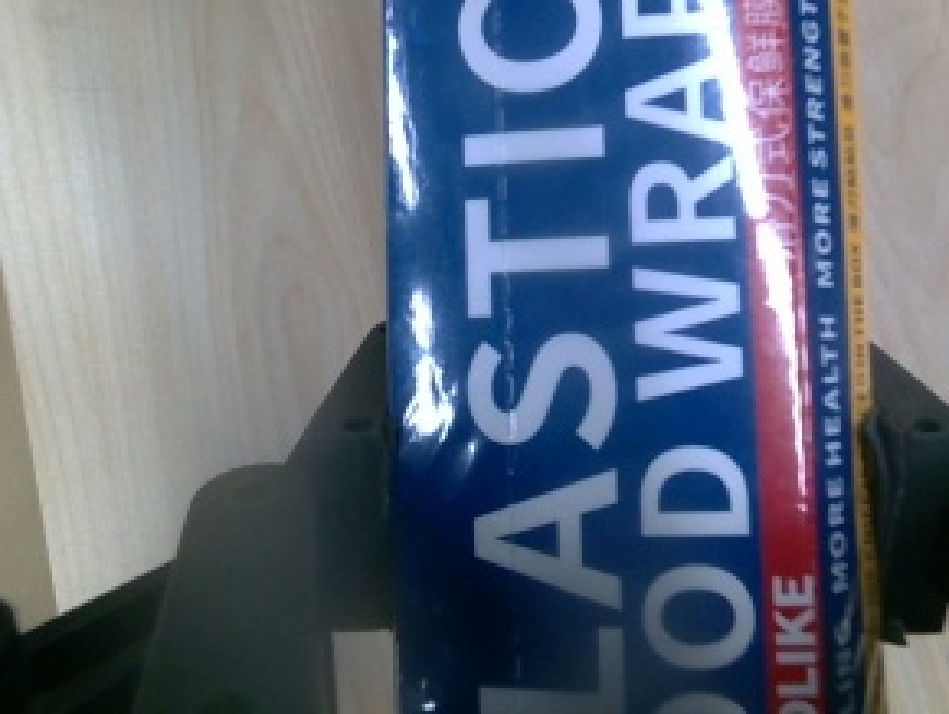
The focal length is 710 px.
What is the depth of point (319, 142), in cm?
18.5
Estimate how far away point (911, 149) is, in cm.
18.7
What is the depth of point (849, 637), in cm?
6.1
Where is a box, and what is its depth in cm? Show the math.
Location: (629, 375)
Endpoints: (392, 324), (863, 313)
Size in pixels = √((863 - 392)² + (324 - 313)²) = 471 px
Actual size ≈ 4.0 cm
Depth = focal length × actual size / size in pixels = 710 × 4.0 / 471 = 6.0 cm
